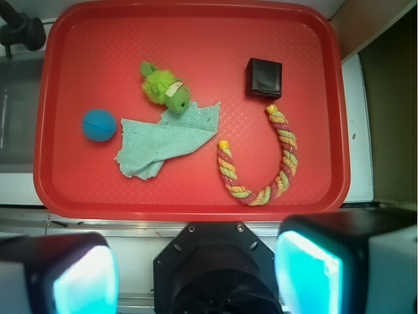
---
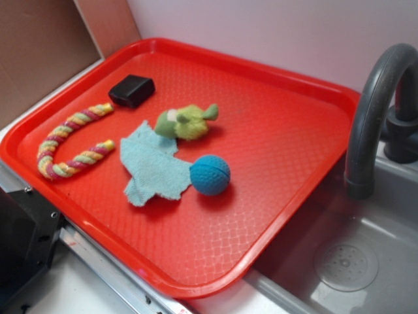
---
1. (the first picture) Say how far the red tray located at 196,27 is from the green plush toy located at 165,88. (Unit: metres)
0.115m
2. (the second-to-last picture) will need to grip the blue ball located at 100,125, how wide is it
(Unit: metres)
0.039m
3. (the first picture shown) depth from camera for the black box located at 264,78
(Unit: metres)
0.263m
